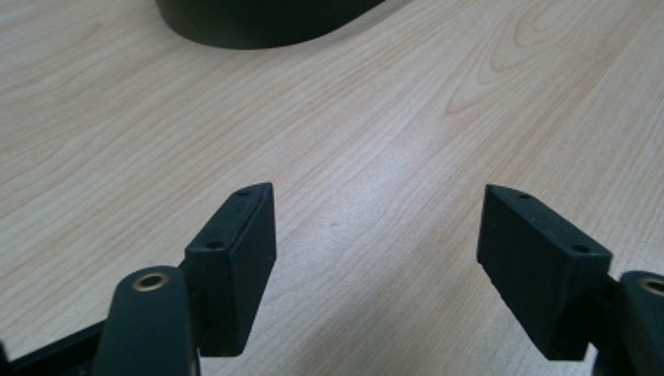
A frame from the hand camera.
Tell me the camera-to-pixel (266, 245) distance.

Around 9.4 centimetres.

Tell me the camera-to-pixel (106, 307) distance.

Around 13.4 centimetres.

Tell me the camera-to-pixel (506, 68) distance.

Around 20.3 centimetres.

